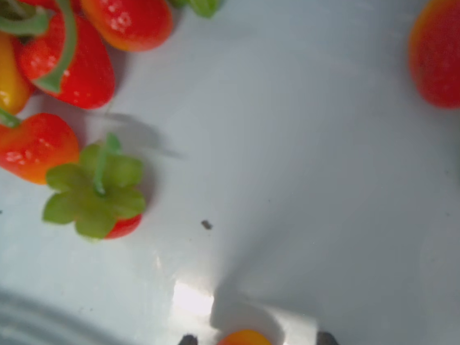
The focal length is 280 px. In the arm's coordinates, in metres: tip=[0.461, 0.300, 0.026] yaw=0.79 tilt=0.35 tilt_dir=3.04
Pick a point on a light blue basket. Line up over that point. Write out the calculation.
Light blue basket: pixel (286, 135)
Where the gripper would land: (262, 329)
Gap right in the image ≈ 0.007 m
Gap up in the image ≈ 0.064 m
Image right, in the arm's axes = (cos(yaw), sin(yaw)) = (cos(0.79), sin(0.79)) = (0.704, 0.710)
Image up, in the arm's axes = (-sin(yaw), cos(yaw)) = (-0.710, 0.704)
Move = gap right * image right + gap up * image up = 0.007 * (0.704, 0.710) + 0.064 * (-0.710, 0.704) = (-0.041, 0.050) m
Goal = tip + move = (0.461, 0.300) + (-0.041, 0.050) = (0.420, 0.350) m
Length of the move = sqrt((-0.041)^2 + 0.050^2) = 0.065 m
Lined up before the move (within 0.02 m)? 0.065 >= 0.02, so no
